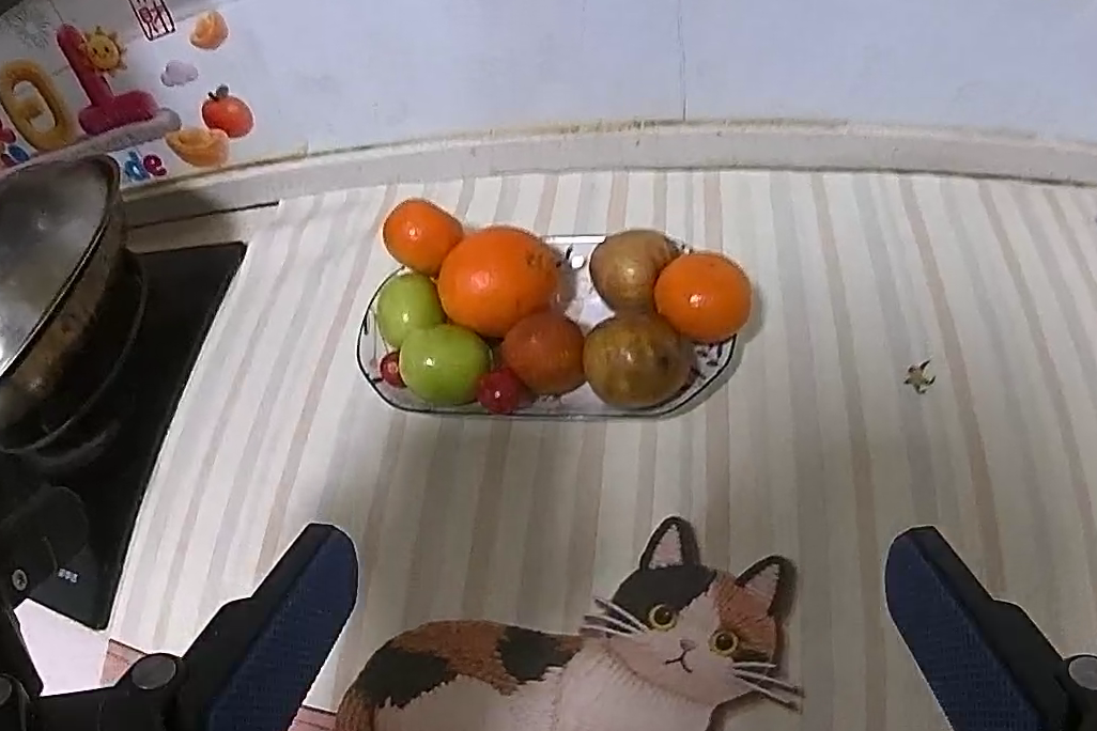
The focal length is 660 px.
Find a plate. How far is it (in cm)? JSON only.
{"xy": [549, 407], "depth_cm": 43.8}
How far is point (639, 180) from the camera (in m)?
0.586
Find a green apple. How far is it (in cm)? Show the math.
Position in the image: (442, 363)
Endpoints: (424, 398), (461, 327)
Size in the image = √((461 - 424)² + (398 - 327)²) = 80 px
Real size ≈ 5.3 cm
Distance from the camera = focal length · real size / size in the image = 660 · 5.3 / 80 = 43.7 cm
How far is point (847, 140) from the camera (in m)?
0.547
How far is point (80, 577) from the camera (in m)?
0.389
